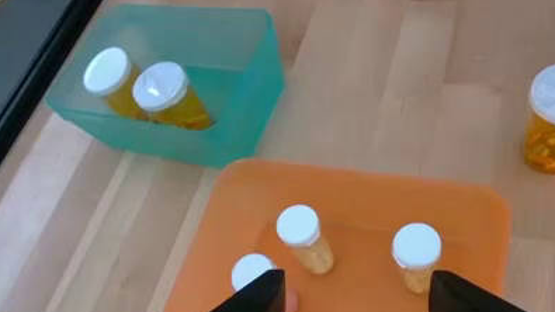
camera frame: the location of the teal bin near (218,40) relative to the round white cap near (108,68), as left/right, up/down, forward/back distances? No need to be exact.
=> right 9cm / up 4cm / forward 4cm
Is the teal bin near (218,40) more than 8cm in width?
=> yes
